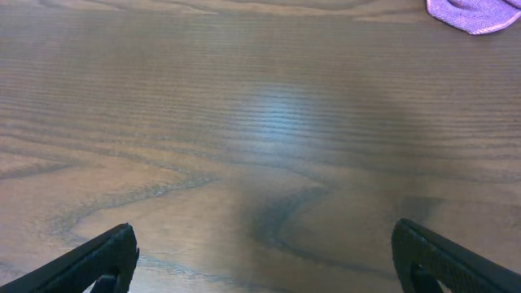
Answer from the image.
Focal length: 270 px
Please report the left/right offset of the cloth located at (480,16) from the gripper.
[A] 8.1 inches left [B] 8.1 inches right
B
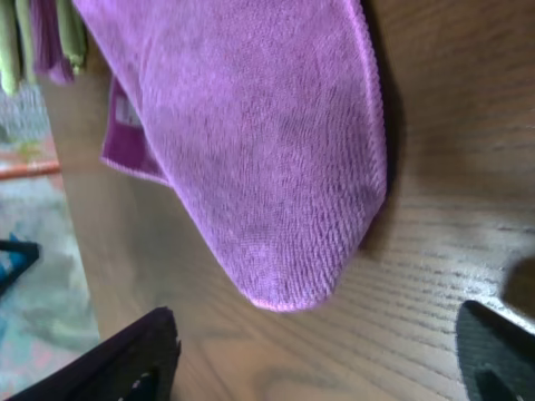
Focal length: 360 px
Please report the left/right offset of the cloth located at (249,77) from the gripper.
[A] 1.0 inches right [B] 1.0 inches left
B
